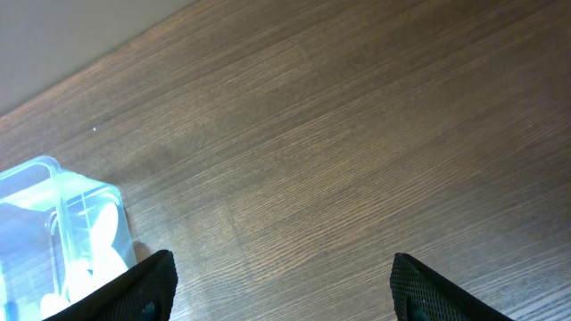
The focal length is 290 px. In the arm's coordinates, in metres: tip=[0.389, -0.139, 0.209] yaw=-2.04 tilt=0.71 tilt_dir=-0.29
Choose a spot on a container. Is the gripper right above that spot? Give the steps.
Container: at (66, 245)
Going straight down, the gripper lands at: (315, 247)
Offset right in the image ≈ -0.211 m
Offset up in the image ≈ 0.000 m
Image right, in the arm's axes = (cos(yaw), sin(yaw)) = (cos(-2.04), sin(-2.04)) = (-0.452, -0.892)
Image up, in the arm's axes = (-sin(yaw), cos(yaw)) = (0.892, -0.452)
Move = offset right * image right + offset up * image up = -0.211 * (-0.452, -0.892) + 0.000 * (0.892, -0.452) = (0.095, 0.188) m
New position = tip + move = (0.389, -0.139) + (0.095, 0.188) = (0.484, 0.049) m
Distance to move = sqrt(0.095^2 + 0.188^2) = 0.211 m
Lined up (within 0.02 m)? 0.211 >= 0.02, so no
